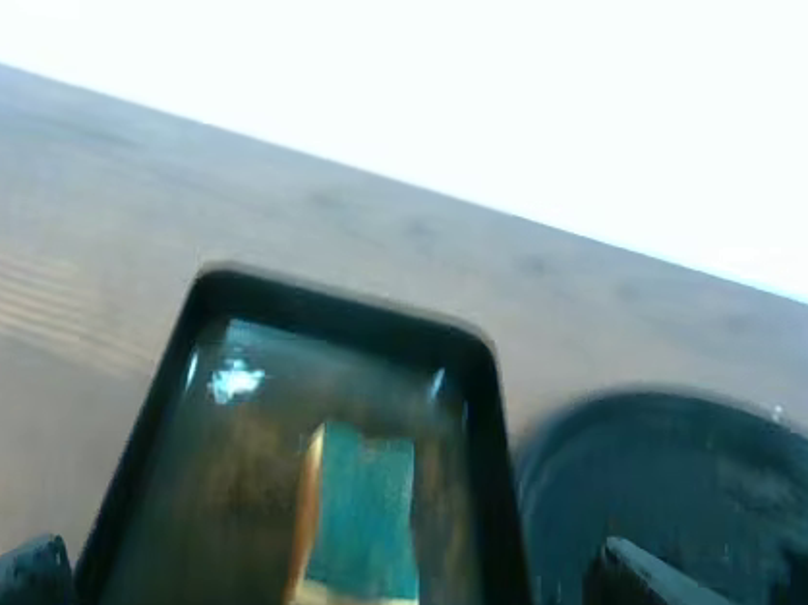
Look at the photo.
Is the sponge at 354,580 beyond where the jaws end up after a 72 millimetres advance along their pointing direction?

yes

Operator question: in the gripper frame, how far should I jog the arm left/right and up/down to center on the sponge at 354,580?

The gripper should go 11 millimetres right and 132 millimetres down.

